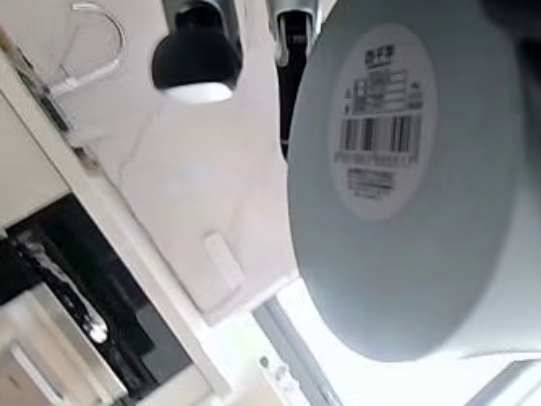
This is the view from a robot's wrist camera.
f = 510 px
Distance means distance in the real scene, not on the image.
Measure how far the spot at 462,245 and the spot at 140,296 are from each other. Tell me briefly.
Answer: Approximately 4.4 feet.
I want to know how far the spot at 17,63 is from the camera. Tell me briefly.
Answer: Its depth is about 5.5 feet.
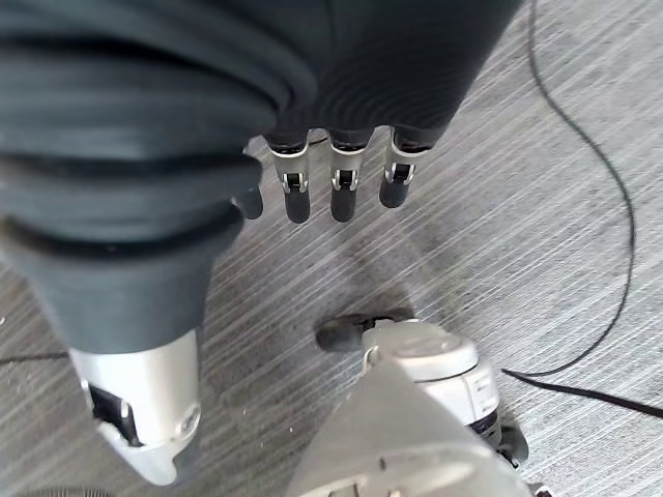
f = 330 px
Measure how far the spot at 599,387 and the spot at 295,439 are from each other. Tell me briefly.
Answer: Approximately 1.8 feet.
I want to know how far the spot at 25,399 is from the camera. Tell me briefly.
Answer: Its depth is about 2.5 feet.
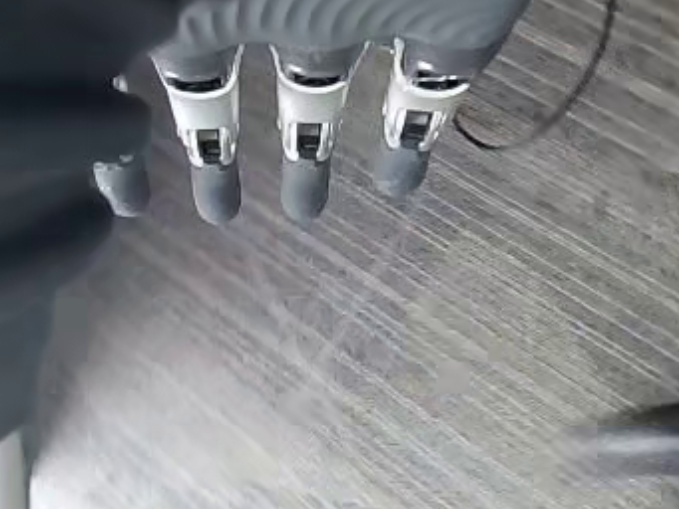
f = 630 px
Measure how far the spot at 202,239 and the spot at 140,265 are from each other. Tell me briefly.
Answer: Approximately 0.5 feet.
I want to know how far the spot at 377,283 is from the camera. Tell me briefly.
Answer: Its depth is about 2.6 feet.
